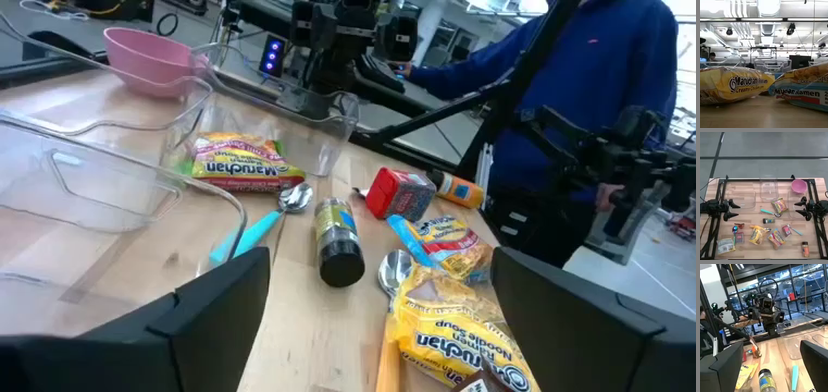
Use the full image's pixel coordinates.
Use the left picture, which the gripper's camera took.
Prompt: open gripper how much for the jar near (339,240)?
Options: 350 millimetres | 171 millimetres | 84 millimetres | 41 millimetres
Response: 41 millimetres

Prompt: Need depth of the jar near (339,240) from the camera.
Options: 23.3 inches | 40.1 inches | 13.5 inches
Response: 13.5 inches

